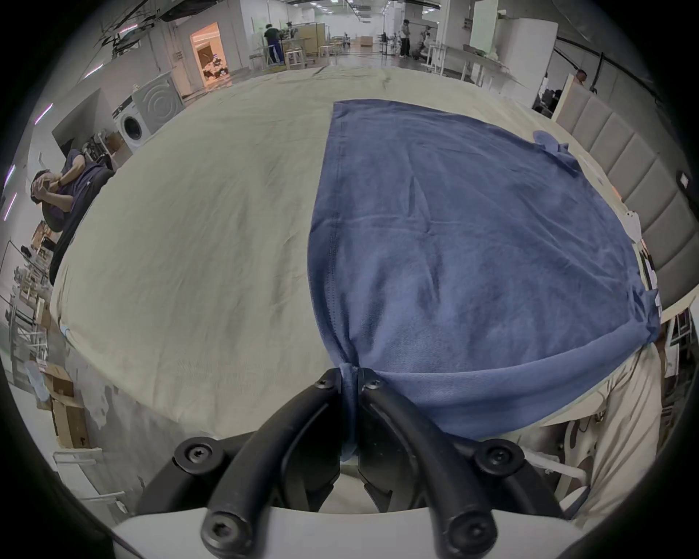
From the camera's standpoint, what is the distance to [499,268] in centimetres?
14.4

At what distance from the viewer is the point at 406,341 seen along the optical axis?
0.122 m

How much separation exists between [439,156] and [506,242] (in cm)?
13.0

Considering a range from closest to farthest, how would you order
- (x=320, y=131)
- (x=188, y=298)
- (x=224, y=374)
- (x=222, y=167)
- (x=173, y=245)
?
(x=224, y=374)
(x=188, y=298)
(x=173, y=245)
(x=222, y=167)
(x=320, y=131)

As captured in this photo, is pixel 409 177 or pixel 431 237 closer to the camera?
pixel 431 237

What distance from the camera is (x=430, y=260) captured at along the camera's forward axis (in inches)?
5.77

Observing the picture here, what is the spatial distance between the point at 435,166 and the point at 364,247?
0.139 metres

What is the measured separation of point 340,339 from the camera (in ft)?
0.403

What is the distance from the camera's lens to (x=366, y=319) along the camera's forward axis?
0.128 m

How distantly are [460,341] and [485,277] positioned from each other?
58mm

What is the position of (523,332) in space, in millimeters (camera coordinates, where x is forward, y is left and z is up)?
(123, -137, -41)

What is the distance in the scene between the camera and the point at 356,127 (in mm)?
232

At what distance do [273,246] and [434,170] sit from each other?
0.592 ft

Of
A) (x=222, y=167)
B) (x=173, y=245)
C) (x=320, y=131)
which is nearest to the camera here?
(x=173, y=245)

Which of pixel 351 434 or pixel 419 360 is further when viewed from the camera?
pixel 419 360

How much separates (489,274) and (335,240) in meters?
0.126

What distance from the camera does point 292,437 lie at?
0.176 feet

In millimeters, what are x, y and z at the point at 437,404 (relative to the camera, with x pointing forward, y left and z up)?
(103, -52, -75)

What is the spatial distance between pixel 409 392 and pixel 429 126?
342 mm

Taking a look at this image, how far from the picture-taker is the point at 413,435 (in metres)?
0.053

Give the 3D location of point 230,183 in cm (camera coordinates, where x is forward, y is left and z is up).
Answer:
(18.8, 13.1, 10.6)

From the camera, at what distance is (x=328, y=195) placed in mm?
172

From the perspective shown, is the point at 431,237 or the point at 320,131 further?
the point at 320,131
